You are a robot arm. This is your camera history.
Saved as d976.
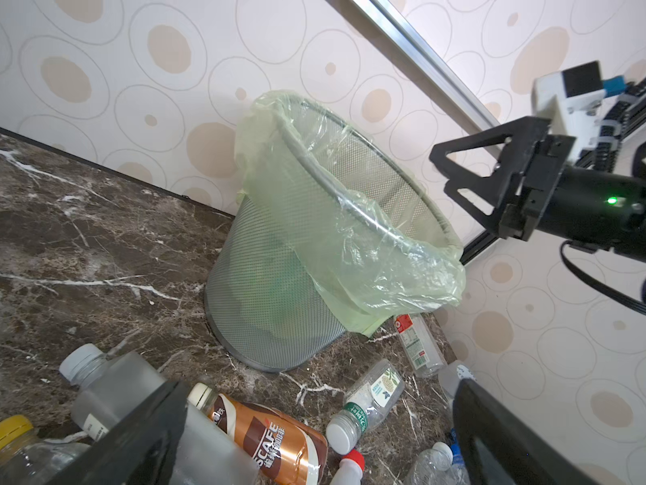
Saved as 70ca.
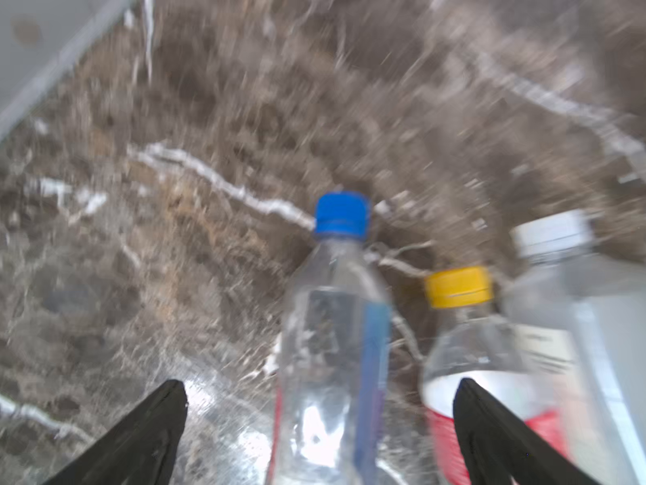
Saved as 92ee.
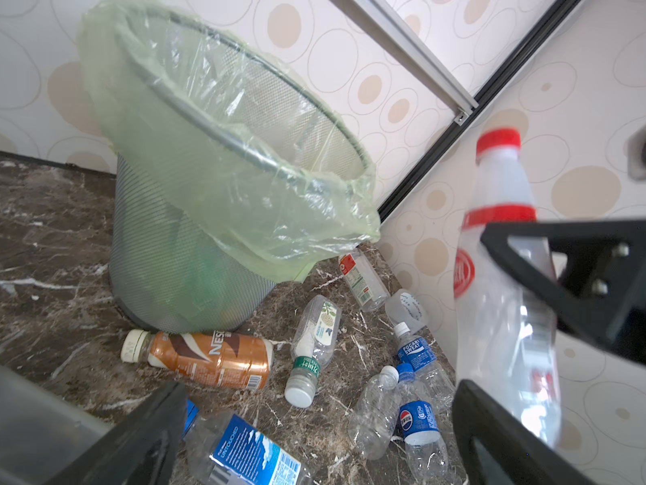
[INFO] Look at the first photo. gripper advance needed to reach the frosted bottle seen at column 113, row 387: 4 inches
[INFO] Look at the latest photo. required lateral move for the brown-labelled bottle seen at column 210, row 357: left
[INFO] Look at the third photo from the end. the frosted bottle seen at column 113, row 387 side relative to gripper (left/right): left
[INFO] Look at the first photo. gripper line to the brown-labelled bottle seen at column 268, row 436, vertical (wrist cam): 9 inches down
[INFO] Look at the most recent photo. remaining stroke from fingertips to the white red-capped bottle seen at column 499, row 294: 3 inches
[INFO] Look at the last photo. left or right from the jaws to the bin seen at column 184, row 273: left
